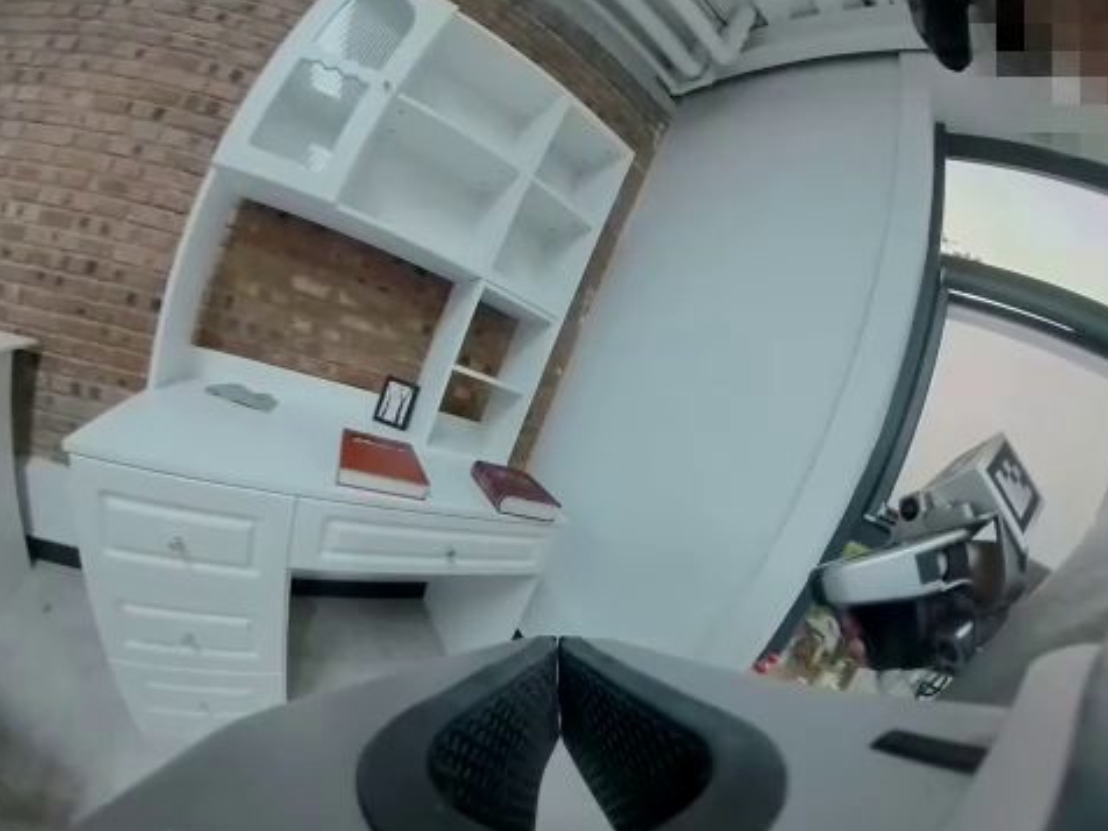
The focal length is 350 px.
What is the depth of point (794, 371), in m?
0.809
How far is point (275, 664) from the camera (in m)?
0.568
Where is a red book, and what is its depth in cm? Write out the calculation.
Pixel: (371, 464)
Edge pixels: (340, 456), (425, 473)
Size in pixels = √((425 − 340)² + (473 − 456)²) = 87 px
True size ≈ 16.7 cm
Distance = focal length × true size ÷ size in pixels = 350 × 16.7 ÷ 87 = 67.2 cm
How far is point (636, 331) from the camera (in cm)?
124.4
